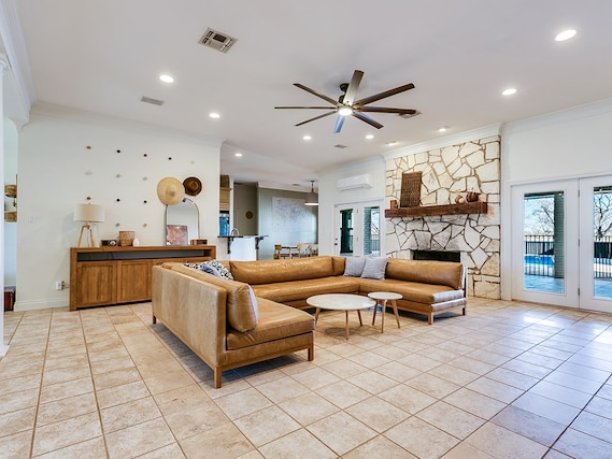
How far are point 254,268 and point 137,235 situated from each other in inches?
96.9

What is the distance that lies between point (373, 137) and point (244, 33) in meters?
3.75

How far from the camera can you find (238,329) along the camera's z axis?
2520 millimetres

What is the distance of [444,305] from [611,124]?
3.55 metres

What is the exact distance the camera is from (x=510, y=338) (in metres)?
3.62

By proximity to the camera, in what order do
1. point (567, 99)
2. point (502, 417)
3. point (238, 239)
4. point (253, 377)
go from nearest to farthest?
point (502, 417) → point (253, 377) → point (567, 99) → point (238, 239)

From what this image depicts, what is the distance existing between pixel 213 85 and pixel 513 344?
4.62 m

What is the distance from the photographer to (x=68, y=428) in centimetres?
195

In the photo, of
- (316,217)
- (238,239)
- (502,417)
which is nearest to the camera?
(502,417)

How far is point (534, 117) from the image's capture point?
526cm

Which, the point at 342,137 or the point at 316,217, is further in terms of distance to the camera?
the point at 316,217

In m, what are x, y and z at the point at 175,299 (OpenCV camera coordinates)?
(-1.29, 0.70, 3.24)

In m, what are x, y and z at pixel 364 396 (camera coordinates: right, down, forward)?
(0.42, 1.20, 2.33)

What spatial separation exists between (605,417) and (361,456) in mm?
1665

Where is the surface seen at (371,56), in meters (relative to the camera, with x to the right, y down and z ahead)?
(0.71, -1.86, 3.49)

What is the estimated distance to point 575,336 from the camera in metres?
3.65

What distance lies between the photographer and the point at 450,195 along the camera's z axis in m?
6.38

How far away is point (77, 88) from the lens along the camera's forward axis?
4.38m

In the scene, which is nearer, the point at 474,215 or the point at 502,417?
the point at 502,417

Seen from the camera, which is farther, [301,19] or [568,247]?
[568,247]

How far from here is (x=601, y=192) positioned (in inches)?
187

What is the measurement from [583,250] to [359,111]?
407cm

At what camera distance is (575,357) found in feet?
10.0
